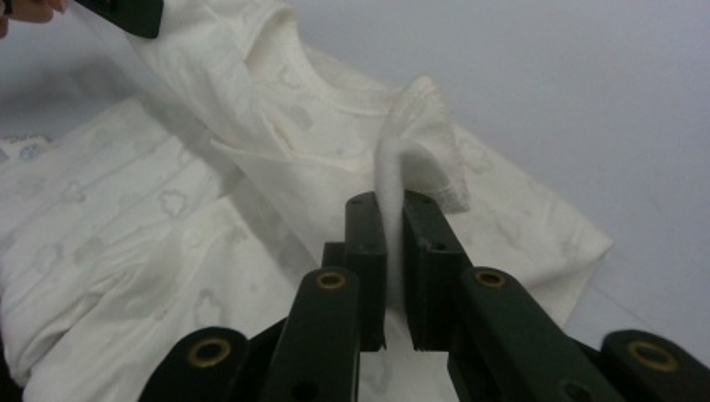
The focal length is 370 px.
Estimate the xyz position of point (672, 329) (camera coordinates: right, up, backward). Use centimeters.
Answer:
(12.0, -4.9, -13.7)

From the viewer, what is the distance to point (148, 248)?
0.568 ft

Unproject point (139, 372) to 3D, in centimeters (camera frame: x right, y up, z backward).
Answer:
(-8.5, -6.8, -14.3)

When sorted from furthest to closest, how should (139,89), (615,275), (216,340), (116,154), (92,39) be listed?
(92,39)
(139,89)
(116,154)
(615,275)
(216,340)

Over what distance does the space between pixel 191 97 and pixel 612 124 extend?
224mm

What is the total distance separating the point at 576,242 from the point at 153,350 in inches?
7.27

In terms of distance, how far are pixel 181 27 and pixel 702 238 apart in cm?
26.3

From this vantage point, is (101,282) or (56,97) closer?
(101,282)

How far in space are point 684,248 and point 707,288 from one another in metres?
0.02

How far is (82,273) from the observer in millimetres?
174

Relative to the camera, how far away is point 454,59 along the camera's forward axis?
23.6 centimetres

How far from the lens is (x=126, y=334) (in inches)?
6.25

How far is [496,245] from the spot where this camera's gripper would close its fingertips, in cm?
6.8

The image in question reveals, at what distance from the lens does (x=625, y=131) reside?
0.629 feet

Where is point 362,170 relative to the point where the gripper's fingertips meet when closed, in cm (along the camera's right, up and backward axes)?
(-0.6, 1.8, -3.1)

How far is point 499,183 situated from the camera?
0.18 meters

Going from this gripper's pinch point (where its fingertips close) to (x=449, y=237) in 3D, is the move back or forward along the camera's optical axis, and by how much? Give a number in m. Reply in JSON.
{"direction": "back", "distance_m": 0.031}

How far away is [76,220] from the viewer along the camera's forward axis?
20.0 cm

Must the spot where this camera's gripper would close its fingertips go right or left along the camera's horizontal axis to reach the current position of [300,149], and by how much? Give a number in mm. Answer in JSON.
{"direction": "left", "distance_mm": 34}

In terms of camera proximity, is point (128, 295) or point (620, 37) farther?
point (620, 37)

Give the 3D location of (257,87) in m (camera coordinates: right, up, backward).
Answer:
(-0.051, 0.059, -0.189)

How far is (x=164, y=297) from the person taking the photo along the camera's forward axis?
16.5 centimetres

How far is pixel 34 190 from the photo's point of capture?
0.22 m

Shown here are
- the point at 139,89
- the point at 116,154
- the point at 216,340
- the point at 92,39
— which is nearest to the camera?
the point at 216,340

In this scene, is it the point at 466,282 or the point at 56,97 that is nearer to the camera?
the point at 466,282

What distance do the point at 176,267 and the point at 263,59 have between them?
4.51 inches

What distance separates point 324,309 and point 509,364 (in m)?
0.03
